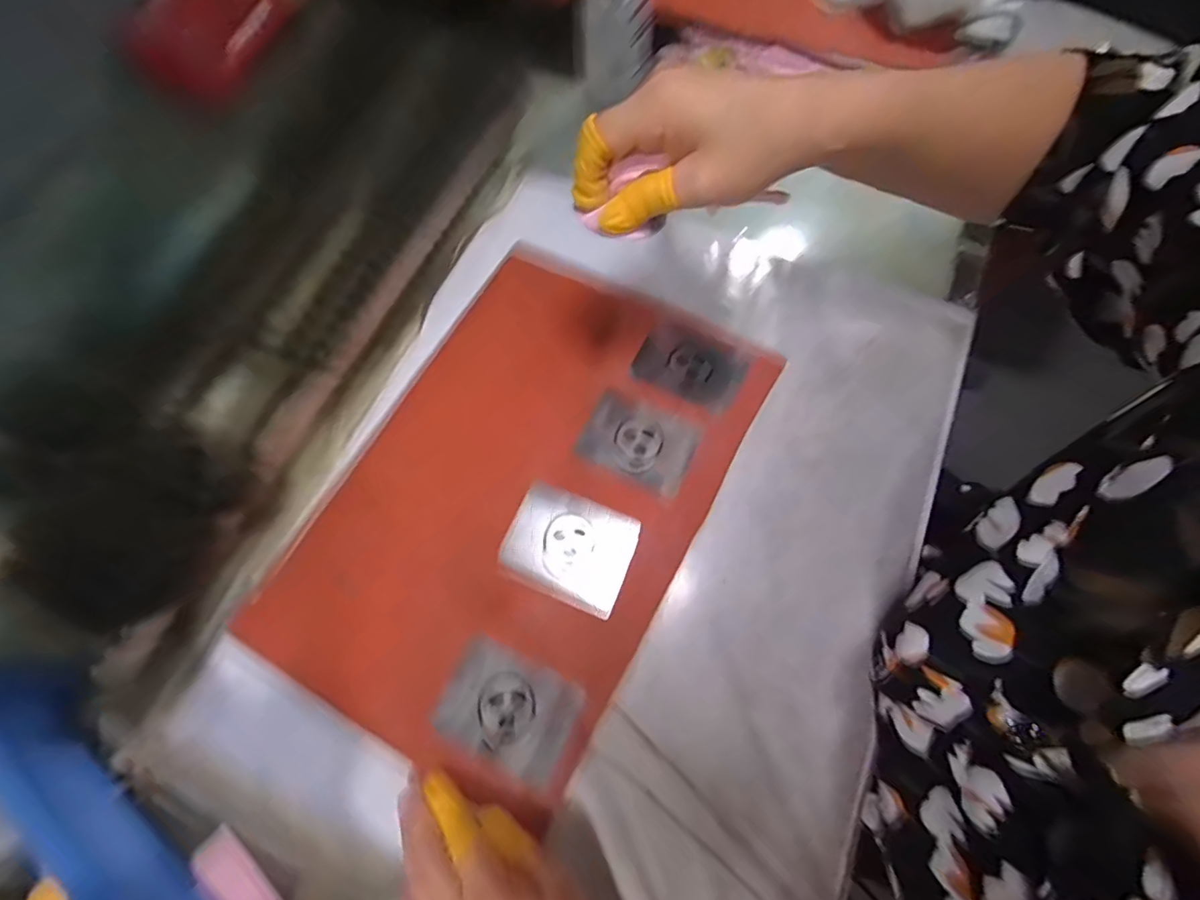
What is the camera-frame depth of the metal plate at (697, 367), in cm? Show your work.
Opposite edges: (642, 343), (740, 386)
Physical size across the line of sight ≈ 8.7 cm
Size in the image = sqrt((740 - 642)^2 + (386 - 343)^2) = 107 px
Focal length ≈ 510 px
Distance = focal length * physical size / size in the image = 510 * 8.7 / 107 = 41.5 cm
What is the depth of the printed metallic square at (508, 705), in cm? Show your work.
Opposite edges: (448, 681), (568, 744)
Physical size across the line of sight ≈ 8.9 cm
Size in the image = sqrt((568 - 448)^2 + (744 - 681)^2) = 136 px
Distance = focal length * physical size / size in the image = 510 * 8.9 / 136 = 33.4 cm
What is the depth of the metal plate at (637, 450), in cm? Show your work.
Opposite edges: (589, 418), (689, 466)
Physical size across the line of sight ≈ 8.6 cm
Size in the image = sqrt((689 - 589)^2 + (466 - 418)^2) = 111 px
Distance = focal length * physical size / size in the image = 510 * 8.6 / 111 = 39.5 cm
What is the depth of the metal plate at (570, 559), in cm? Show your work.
Opposite edges: (509, 526), (626, 576)
Physical size across the line of sight ≈ 9.3 cm
Size in the image = sqrt((626 - 509)^2 + (576 - 526)^2) = 127 px
Distance = focal length * physical size / size in the image = 510 * 9.3 / 127 = 37.3 cm
